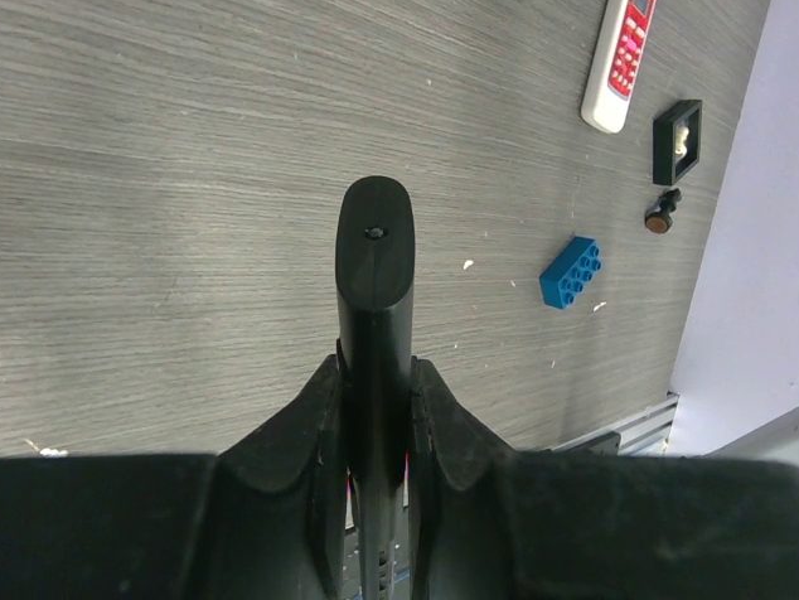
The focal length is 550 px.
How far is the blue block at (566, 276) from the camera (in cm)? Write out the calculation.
True size ≈ 7.0 cm
Edges: (546, 303), (594, 241)
Apparent size = sqrt((594 - 546)^2 + (303 - 241)^2) = 78 px
Depth = focal length * true size / apparent size = 550 * 7.0 / 78 = 49.4 cm
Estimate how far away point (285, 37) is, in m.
0.263
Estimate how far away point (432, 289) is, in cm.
38.2
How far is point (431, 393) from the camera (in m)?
0.111
